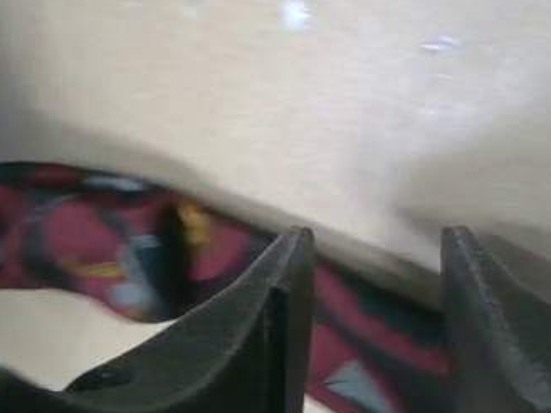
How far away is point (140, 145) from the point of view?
210mm

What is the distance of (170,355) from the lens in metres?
0.09

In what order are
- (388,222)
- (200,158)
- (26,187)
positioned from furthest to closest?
(26,187), (200,158), (388,222)

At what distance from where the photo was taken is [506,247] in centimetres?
14.5

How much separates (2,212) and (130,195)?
4.4 cm

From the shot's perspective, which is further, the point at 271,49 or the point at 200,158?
the point at 200,158

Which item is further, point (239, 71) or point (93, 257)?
point (93, 257)

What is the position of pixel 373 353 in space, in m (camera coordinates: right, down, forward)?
(0.022, 0.033, 0.163)

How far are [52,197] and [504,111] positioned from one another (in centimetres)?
13.2

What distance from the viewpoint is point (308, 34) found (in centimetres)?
16.0

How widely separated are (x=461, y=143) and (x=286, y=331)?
0.07 meters

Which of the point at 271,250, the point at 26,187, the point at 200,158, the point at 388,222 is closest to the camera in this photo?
the point at 271,250

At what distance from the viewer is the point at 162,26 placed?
189mm

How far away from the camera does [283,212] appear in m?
0.18

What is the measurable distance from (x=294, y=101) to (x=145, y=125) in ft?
0.18

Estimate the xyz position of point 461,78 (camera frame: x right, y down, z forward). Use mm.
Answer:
(37, -25, 139)

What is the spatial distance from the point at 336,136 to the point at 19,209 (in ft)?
0.34

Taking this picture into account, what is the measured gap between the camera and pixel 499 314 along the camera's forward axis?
94 millimetres

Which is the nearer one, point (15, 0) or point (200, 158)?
point (200, 158)

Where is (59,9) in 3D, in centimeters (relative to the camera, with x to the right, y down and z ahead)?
(-6.0, -5.6, 21.3)

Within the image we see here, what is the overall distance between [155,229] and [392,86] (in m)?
0.07

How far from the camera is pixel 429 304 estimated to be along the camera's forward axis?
163 mm

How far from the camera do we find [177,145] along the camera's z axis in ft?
0.66
